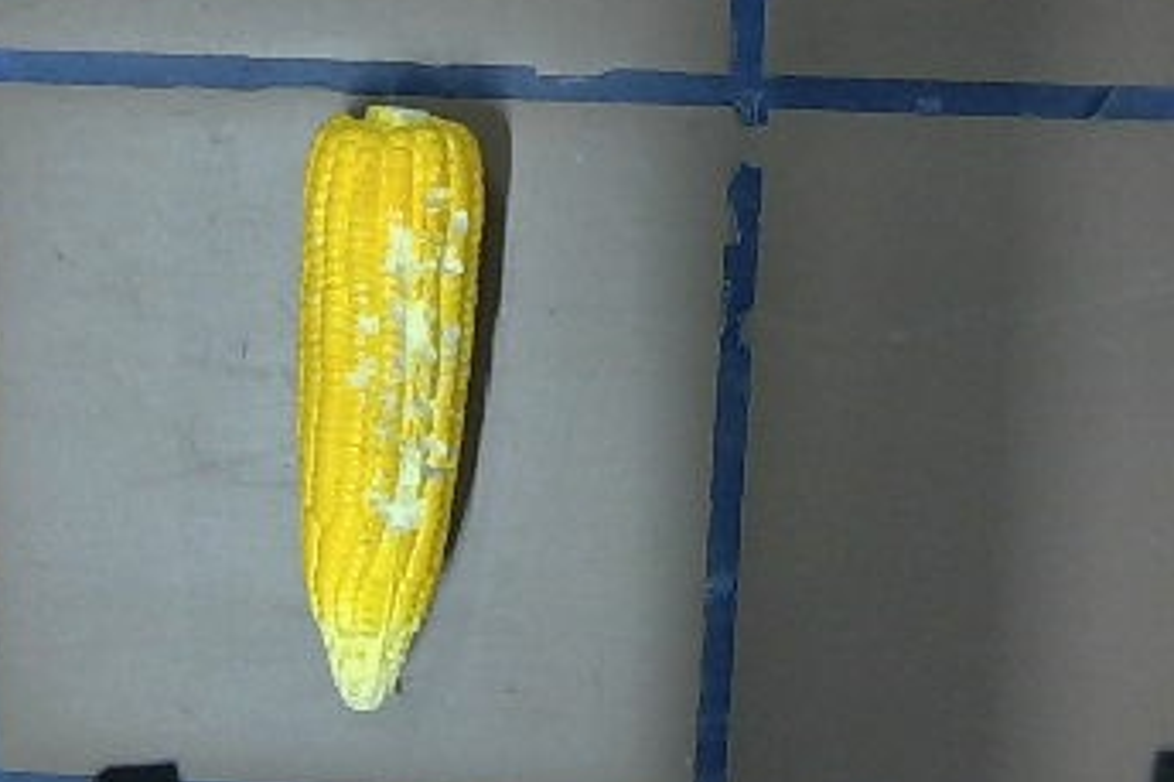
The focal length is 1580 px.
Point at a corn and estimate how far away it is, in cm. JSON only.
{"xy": [397, 172], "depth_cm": 43.3}
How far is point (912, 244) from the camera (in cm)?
47.5
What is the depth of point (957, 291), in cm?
47.8
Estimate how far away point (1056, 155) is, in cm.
46.8
